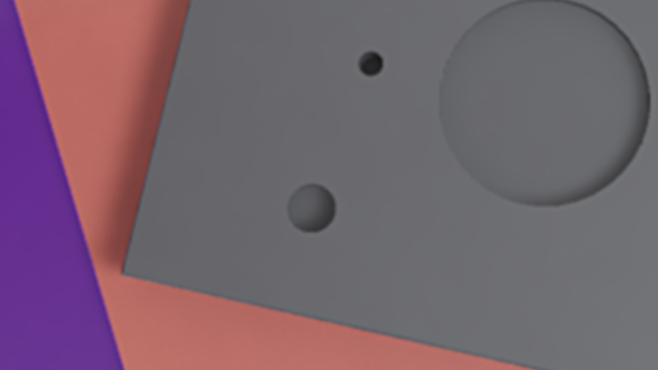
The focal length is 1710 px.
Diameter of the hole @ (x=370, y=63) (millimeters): 5 millimetres
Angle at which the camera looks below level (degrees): 82 deg
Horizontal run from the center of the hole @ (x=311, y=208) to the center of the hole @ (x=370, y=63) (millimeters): 30 millimetres
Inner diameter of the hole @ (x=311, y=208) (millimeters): 9 millimetres
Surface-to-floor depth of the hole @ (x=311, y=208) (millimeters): 4 millimetres
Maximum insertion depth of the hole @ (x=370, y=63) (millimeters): 6 millimetres
